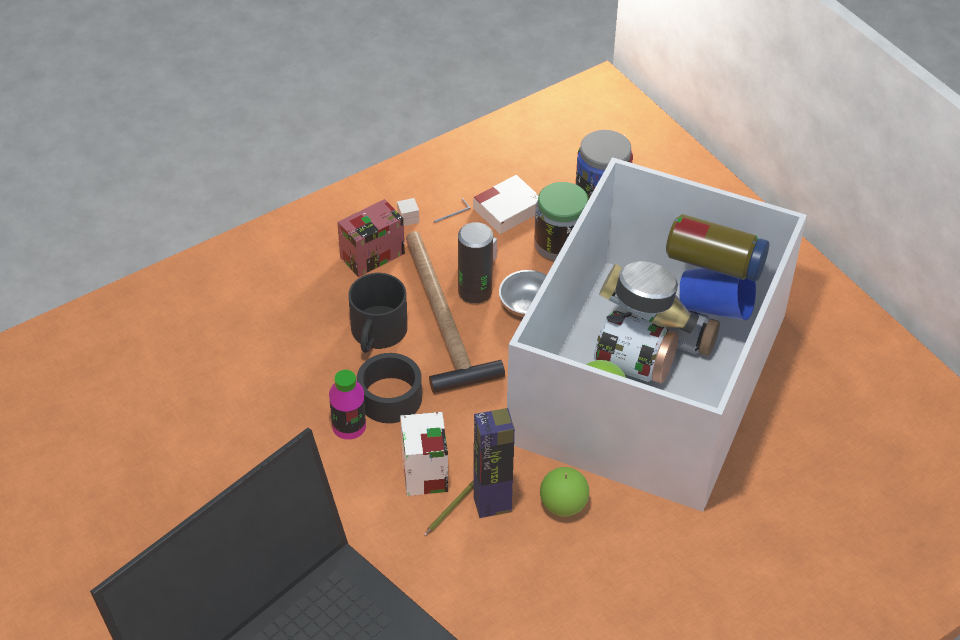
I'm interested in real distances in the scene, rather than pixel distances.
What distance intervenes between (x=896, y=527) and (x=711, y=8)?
890 millimetres

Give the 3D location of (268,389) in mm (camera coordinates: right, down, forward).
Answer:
(-314, 103, 2469)

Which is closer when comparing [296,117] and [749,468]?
[749,468]

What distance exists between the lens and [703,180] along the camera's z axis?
9.088 ft

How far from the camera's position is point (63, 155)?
399.8 cm

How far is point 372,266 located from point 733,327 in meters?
0.570

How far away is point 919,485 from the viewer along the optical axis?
2.363m

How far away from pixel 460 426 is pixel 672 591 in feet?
1.314

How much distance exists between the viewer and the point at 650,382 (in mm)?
2480

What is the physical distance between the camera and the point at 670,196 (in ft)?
8.141

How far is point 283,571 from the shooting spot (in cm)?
220.5

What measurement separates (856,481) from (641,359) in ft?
1.150

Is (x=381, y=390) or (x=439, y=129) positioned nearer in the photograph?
(x=381, y=390)

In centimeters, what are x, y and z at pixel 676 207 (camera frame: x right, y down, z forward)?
(29.4, -16.8, 249.2)

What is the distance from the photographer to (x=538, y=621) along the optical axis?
2213 mm

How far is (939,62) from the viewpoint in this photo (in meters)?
4.250

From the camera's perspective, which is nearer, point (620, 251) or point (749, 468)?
point (749, 468)
